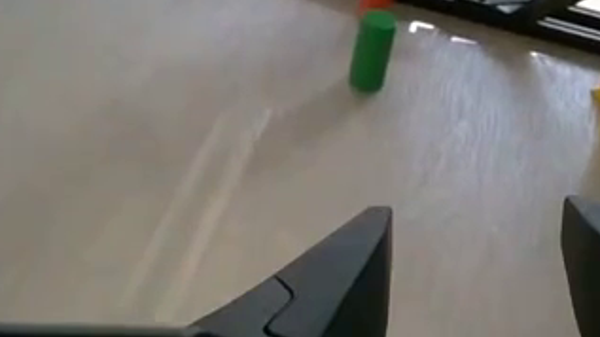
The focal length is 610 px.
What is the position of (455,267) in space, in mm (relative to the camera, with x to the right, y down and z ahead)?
(99, 63, 382)

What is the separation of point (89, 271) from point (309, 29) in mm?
298

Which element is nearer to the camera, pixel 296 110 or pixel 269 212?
pixel 269 212

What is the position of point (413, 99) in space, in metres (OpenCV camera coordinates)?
(0.095, -0.058, 0.502)

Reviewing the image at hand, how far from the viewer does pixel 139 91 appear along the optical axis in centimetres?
47.2

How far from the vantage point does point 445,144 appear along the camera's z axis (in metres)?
0.466

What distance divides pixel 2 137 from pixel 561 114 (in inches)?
16.77

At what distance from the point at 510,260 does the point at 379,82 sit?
187 mm

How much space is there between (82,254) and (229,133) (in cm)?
13.1

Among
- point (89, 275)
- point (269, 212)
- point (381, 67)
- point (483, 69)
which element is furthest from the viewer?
point (483, 69)

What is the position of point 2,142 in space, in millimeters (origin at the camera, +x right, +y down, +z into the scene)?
(-184, -17, 420)

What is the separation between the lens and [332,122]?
0.471 metres

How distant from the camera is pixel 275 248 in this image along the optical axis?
38.0 centimetres

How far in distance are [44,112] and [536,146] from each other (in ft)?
1.195

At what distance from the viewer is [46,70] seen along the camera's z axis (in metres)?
0.476

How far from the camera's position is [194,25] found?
543mm

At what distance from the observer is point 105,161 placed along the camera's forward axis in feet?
1.372

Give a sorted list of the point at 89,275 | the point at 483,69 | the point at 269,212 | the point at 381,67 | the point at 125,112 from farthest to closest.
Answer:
the point at 483,69 > the point at 381,67 > the point at 125,112 > the point at 269,212 > the point at 89,275

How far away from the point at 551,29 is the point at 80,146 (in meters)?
0.454

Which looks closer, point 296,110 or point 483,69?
point 296,110

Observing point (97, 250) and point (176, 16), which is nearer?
point (97, 250)

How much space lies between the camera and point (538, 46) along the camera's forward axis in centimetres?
58.9

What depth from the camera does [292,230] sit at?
39.2 cm
